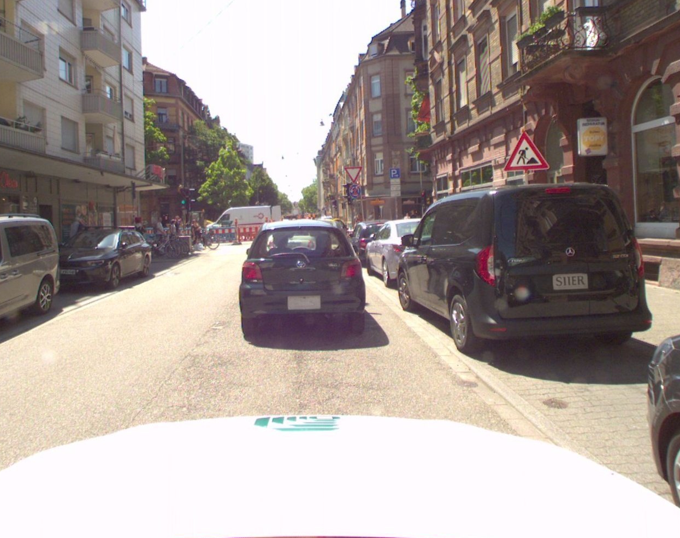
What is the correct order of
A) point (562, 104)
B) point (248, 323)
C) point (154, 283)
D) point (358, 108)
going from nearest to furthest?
1. point (248, 323)
2. point (562, 104)
3. point (154, 283)
4. point (358, 108)

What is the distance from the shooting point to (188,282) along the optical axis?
44.9 feet

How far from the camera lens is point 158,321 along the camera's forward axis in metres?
8.24

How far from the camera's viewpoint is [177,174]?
58027mm

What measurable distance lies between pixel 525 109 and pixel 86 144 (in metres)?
18.0

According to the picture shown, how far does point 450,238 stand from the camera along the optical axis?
21.5ft

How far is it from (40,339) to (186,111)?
60.3 m

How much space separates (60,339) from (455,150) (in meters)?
18.0

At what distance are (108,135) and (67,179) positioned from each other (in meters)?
4.96

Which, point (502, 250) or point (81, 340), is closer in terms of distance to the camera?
point (502, 250)

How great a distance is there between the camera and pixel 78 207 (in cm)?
2237

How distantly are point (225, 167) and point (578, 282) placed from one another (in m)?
50.4

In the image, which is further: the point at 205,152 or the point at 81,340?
the point at 205,152

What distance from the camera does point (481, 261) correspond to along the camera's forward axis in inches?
232

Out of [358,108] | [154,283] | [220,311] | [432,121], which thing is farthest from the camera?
[358,108]

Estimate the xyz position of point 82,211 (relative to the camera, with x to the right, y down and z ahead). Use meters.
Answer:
(-11.69, -2.56, 22.80)

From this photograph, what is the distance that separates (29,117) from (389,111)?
34.5 metres

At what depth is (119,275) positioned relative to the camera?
43.4 feet

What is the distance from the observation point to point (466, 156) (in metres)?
20.9

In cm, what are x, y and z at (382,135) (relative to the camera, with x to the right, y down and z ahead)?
(372, -1195, 4758)

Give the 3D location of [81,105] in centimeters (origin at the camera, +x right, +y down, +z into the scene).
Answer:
(-1137, -703, 2170)

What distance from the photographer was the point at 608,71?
1105 cm
